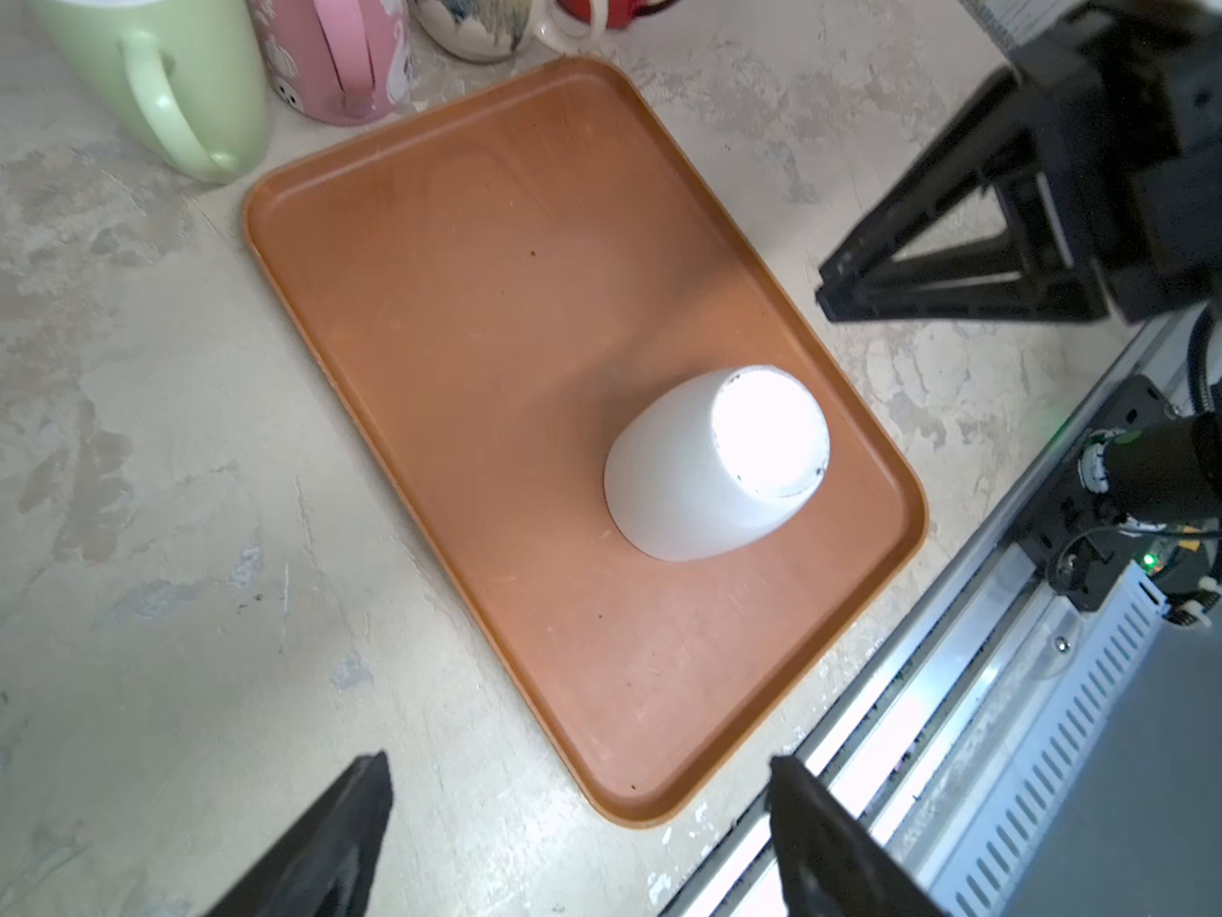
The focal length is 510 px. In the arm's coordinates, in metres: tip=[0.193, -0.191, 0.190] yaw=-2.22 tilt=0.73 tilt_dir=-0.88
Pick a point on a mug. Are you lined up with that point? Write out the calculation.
Mug: pixel (706, 468)
Going straight down, the gripper lands at: (504, 636)
Gap right in the image ≈ 0.071 m
Gap up in the image ≈ 0.065 m
Image right, in the arm's axes = (cos(yaw), sin(yaw)) = (cos(-2.22), sin(-2.22)) = (-0.605, -0.797)
Image up, in the arm's axes = (-sin(yaw), cos(yaw)) = (0.797, -0.605)
Move = gap right · image right + gap up · image up = 0.071 · (-0.605, -0.797) + 0.065 · (0.797, -0.605) = (0.009, -0.096) m
Target = tip + move = (0.193, -0.191) + (0.009, -0.096) = (0.202, -0.287) m
Distance to move = √(0.009² + (-0.096)²) = 0.096 m
Lined up (within 0.02 m)? 0.096 ≥ 0.02, so no
